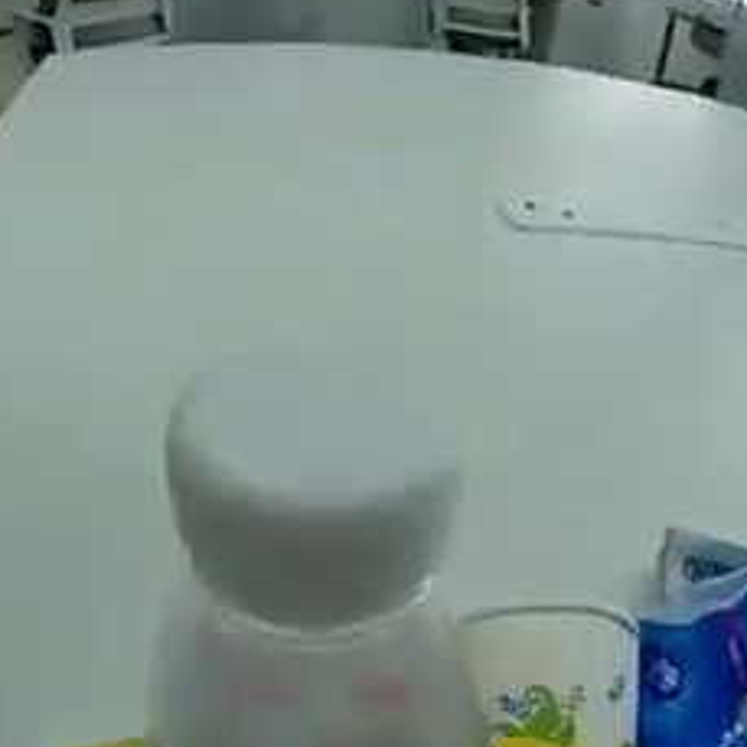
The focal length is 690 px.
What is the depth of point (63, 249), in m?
0.427
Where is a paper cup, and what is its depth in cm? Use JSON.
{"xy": [549, 670], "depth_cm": 17.4}
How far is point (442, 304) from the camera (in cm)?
40.7
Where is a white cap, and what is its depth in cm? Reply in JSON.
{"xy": [311, 474], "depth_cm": 6.2}
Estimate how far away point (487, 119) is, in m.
0.697
